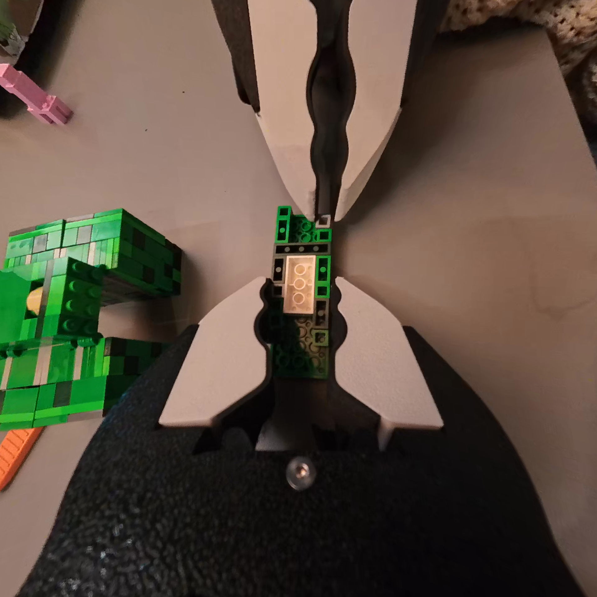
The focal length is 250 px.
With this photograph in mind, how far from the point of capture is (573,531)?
10.4 centimetres

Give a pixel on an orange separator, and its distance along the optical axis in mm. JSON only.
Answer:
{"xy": [16, 449], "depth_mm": 147}

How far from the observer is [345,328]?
0.306 feet

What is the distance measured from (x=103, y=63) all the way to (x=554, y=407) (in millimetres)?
424

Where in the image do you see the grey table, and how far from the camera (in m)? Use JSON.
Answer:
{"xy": [452, 290], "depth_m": 0.136}

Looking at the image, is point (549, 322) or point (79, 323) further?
point (549, 322)

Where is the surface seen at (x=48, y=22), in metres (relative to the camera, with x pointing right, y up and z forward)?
(-0.268, 0.297, 0.269)

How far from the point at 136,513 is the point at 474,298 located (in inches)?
6.14

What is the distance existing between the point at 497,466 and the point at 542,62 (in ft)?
0.801

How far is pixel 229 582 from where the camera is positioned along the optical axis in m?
0.037

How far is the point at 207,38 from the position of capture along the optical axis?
221 mm

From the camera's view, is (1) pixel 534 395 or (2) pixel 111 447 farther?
(1) pixel 534 395

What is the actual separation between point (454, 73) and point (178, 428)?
25.4cm

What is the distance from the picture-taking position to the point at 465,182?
150 mm

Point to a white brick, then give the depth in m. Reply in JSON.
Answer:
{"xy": [299, 286], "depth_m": 0.135}

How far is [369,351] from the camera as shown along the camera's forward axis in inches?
3.24

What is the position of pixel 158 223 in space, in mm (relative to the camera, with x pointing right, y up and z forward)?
(-100, 54, 180)

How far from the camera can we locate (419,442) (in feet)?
0.192

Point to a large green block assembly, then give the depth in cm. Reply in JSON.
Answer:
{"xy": [80, 307], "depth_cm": 10.2}

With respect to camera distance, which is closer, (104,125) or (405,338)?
(405,338)

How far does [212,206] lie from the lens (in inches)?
6.93
